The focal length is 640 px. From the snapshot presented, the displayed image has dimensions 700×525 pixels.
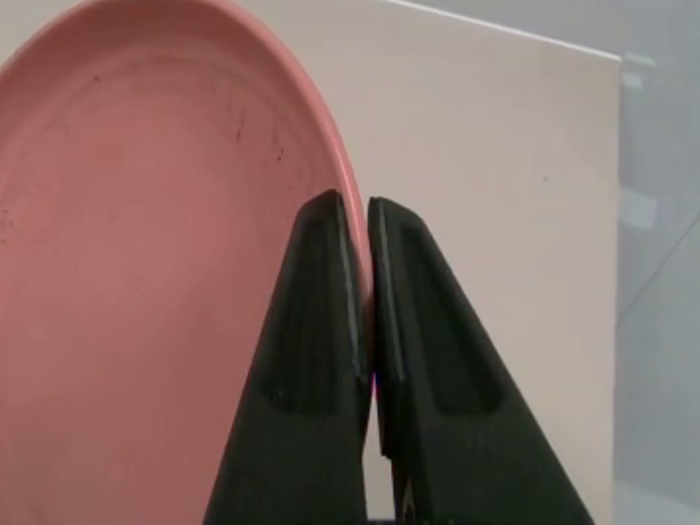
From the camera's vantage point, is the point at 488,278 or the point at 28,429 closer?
the point at 28,429

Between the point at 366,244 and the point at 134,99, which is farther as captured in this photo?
the point at 134,99

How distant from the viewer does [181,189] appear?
6.96 inches

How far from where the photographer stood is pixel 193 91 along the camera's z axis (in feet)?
0.571

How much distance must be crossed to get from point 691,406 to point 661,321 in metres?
0.201

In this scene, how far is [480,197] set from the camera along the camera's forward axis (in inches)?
21.47

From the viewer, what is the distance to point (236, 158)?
0.166 meters

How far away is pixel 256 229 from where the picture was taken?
0.160m

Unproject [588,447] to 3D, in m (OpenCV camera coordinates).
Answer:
(0.142, 0.111, 0.403)

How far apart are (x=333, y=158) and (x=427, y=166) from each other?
0.443 meters

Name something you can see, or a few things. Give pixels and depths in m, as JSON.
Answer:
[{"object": "plate", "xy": [95, 276], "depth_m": 0.191}]

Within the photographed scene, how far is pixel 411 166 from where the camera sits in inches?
22.00

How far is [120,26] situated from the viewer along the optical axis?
6.89 inches

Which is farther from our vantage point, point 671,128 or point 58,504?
point 671,128

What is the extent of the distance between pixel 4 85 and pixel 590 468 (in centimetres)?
36.3

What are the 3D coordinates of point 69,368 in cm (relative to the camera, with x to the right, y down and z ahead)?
(-8.4, 3.2, 18.9)

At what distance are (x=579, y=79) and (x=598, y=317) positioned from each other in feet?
0.989

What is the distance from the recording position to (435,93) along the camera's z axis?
0.637 meters
